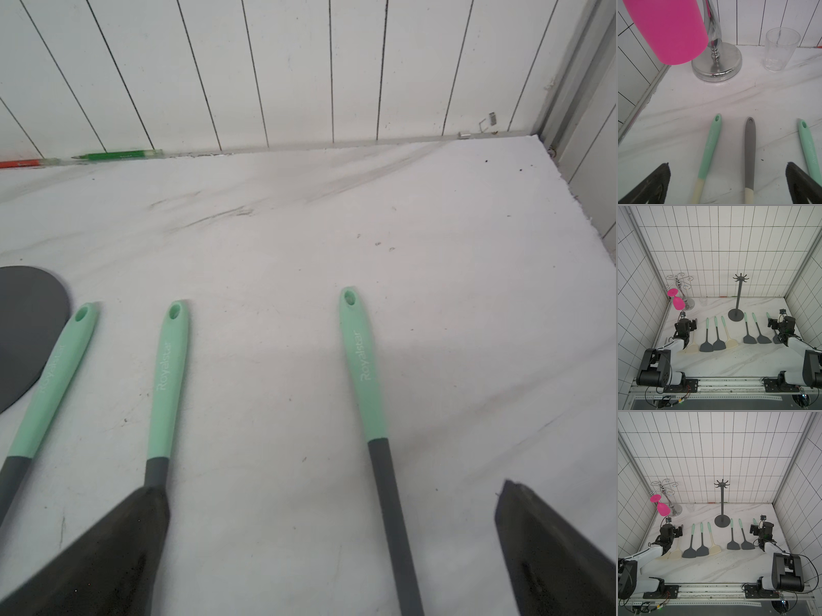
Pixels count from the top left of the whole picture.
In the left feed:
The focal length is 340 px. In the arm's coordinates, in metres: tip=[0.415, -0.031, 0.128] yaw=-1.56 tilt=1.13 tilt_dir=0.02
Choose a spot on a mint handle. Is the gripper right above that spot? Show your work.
Mint handle: pixel (362, 368)
Going straight down, the gripper lands at: (335, 549)
Gap right in the image ≈ 0.018 m
Gap up in the image ≈ 0.093 m
Image right, in the arm's axes = (cos(yaw), sin(yaw)) = (cos(-1.56), sin(-1.56)) = (0.011, -1.000)
Image up, in the arm's axes = (-sin(yaw), cos(yaw)) = (1.000, 0.011)
Move = gap right × image right + gap up × image up = 0.018 × (0.011, -1.000) + 0.093 × (1.000, 0.011) = (0.093, -0.017) m
Target = tip + move = (0.415, -0.031) + (0.093, -0.017) = (0.508, -0.048) m
Distance to move = √(0.093² + (-0.017)²) = 0.095 m
Lined up (within 0.02 m)? 0.095 ≥ 0.02, so no
